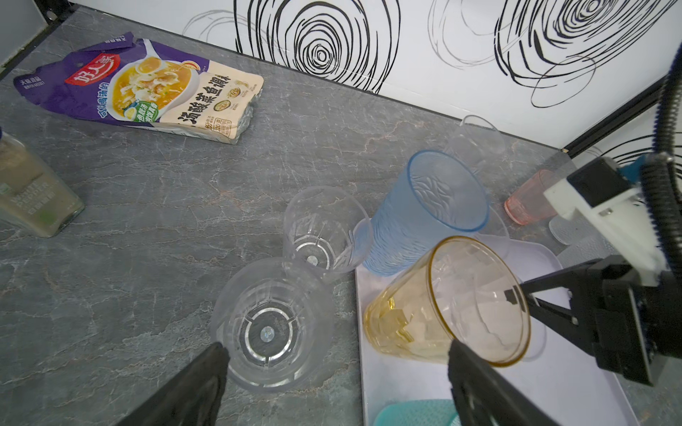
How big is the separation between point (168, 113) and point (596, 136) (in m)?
0.984

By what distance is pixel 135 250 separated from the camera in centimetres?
23.9

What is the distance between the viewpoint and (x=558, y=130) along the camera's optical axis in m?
0.656

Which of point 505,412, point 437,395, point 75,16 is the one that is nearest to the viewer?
point 505,412

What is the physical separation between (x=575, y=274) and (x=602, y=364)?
0.203 feet

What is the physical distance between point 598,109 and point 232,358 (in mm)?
936

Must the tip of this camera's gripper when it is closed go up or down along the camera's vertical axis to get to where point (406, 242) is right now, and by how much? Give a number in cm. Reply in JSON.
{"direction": "up", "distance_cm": 2.6}

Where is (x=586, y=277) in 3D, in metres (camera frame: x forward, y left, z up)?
(0.192, -0.199, -0.047)

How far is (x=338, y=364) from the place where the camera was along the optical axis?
247 millimetres

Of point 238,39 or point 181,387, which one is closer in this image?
point 181,387

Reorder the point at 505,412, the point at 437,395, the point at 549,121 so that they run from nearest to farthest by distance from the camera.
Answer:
the point at 505,412 < the point at 437,395 < the point at 549,121

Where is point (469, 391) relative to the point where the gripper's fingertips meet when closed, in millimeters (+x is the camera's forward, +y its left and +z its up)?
(-16, -44, -5)

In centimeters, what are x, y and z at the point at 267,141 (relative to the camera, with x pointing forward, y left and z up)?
(35.9, 10.8, 10.4)

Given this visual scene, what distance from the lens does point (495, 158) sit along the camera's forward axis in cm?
54.0

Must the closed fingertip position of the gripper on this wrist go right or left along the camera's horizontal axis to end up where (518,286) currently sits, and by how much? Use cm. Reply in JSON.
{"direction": "right", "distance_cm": 13.4}

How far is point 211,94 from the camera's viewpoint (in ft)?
1.115

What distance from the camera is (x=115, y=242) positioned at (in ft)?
0.779

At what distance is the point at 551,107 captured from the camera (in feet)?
1.973

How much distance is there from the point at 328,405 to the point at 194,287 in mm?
169

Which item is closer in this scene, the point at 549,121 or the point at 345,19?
the point at 345,19

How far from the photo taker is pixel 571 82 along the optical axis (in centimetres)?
55.3

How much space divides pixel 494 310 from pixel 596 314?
77 mm

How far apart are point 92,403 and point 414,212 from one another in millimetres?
288

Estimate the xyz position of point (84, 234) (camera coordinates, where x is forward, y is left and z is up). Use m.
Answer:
(0.232, 0.249, -0.018)

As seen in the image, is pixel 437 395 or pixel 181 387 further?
pixel 437 395

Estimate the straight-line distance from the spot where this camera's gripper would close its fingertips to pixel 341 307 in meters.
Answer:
0.188

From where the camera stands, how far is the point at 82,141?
274 millimetres
